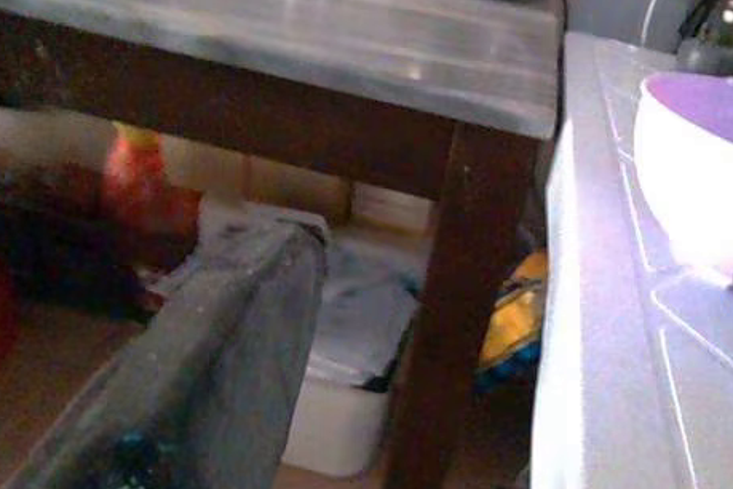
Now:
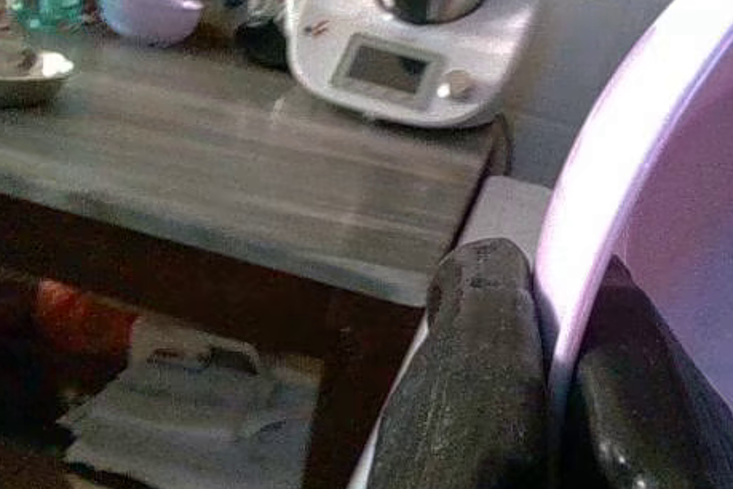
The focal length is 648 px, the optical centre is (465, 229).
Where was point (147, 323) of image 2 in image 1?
[216, 200]
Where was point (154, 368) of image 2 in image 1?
[227, 242]
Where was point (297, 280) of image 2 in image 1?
[416, 122]
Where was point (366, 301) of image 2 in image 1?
[486, 139]
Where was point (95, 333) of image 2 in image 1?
[163, 213]
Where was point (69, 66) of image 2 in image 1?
out of view
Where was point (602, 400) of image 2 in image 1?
on the gripper
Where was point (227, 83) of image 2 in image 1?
out of view
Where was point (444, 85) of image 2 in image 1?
out of view
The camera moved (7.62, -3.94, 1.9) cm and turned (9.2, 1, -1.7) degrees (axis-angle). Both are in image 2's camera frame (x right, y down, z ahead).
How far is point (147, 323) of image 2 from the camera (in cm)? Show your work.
Match in image 1: (216, 200)
Lens distortion: small
With the camera's turn undone = (216, 200) rotated by (-9.2, -1, 1.7) degrees = (201, 297)
Parallax in x = 201 − 147 = 54 px
Pixels from centre = 201 − 465 = -264 px
Depth = (focal length × move right − pixels from centre × move ahead) ÷ parallax = (648 × 7.62 − (-264) × 1.9) ÷ 54 = (4937.76 − (-501.6)) ÷ 54 = 5439.36 ÷ 54 = 100.7 cm
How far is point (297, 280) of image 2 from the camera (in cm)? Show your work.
Match in image 1: (416, 122)
Lens distortion: small
With the camera's turn undone = (416, 122) rotated by (-9.2, -1, 1.7) degrees = (407, 225)
Parallax in x = 407 − 297 = 110 px
Pixels from centre = 407 − 465 = -58 px
Depth = (focal length × move right − pixels from centre × move ahead) ÷ parallax = (648 × 7.62 − (-58) × 1.9) ÷ 110 = (4937.76 − (-110.2)) ÷ 110 = 5047.96 ÷ 110 = 45.9 cm
